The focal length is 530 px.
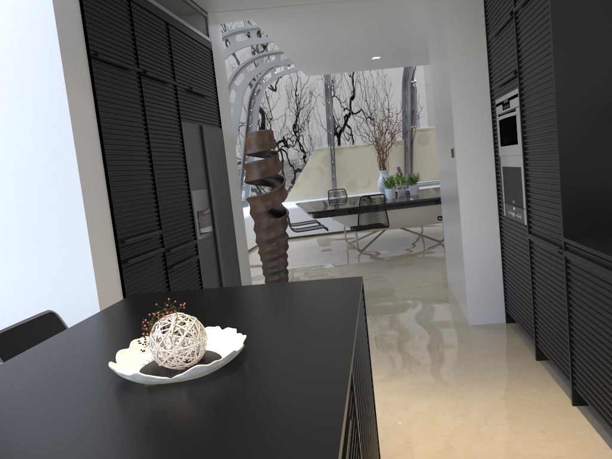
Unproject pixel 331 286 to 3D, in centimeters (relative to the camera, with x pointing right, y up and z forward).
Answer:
(10, -22, 204)

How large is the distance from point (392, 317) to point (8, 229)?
2.96m

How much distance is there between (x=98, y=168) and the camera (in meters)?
2.96

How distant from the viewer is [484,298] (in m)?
4.05

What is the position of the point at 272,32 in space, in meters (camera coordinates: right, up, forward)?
(-0.38, 2.23, 6.02)

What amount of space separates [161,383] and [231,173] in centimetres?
430

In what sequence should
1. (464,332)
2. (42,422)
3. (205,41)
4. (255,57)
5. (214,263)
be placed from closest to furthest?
(42,422) < (464,332) < (214,263) < (205,41) < (255,57)

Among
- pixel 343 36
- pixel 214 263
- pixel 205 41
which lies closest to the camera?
pixel 214 263

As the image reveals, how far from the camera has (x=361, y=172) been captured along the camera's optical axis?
35.9 feet

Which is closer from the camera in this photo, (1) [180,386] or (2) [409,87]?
(1) [180,386]

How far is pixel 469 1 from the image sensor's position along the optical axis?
3.81m

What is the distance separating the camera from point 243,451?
0.88 meters

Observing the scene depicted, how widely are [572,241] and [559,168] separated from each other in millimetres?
358

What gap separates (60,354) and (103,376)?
305 millimetres

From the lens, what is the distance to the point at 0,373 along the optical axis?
1.43 metres

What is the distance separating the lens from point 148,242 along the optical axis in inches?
137

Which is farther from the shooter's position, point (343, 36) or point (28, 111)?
point (343, 36)

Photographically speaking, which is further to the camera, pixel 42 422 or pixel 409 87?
pixel 409 87

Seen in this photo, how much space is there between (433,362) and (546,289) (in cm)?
88

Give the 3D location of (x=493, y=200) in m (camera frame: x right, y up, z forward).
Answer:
(1.40, 0.22, 3.95)

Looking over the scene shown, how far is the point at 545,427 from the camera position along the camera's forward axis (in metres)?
2.48

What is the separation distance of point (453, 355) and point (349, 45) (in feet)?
16.0

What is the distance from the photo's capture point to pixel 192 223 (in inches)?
167
